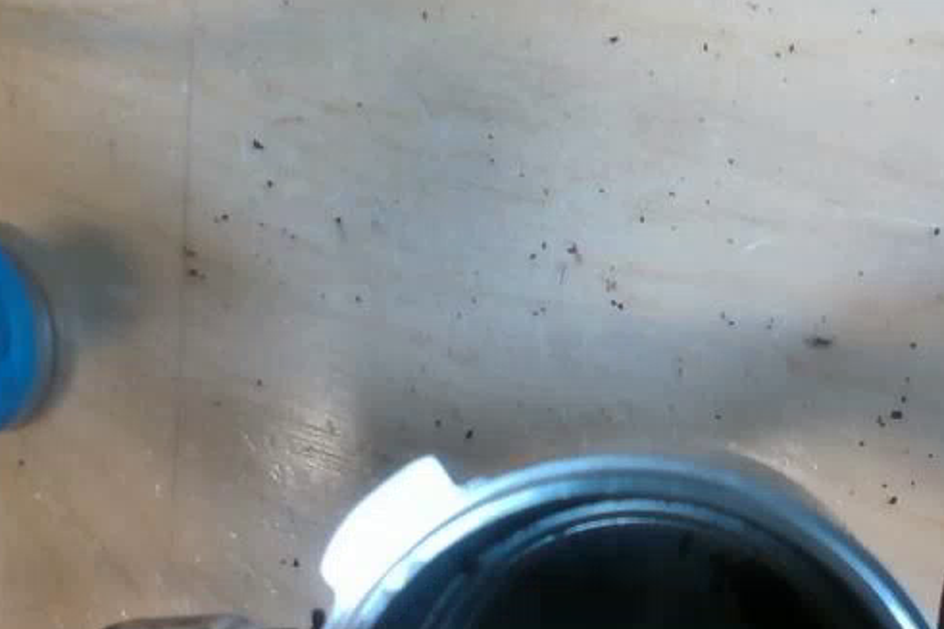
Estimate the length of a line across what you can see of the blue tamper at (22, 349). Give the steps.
Physical span ≈ 3.8 cm
Edges: (22, 264), (22, 422)
Apparent span = 422 − 264 = 158 px
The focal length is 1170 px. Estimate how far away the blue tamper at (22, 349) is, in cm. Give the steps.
Depth = focal length × physical span ÷ apparent span = 1170 × 3.8 ÷ 158 = 28.1 cm
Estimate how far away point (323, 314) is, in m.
0.259
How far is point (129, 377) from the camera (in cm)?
28.1
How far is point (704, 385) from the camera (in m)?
0.231
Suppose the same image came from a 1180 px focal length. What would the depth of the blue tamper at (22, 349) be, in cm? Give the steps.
Depth = focal length × physical span ÷ apparent span = 1180 × 3.8 ÷ 158 = 28.4 cm
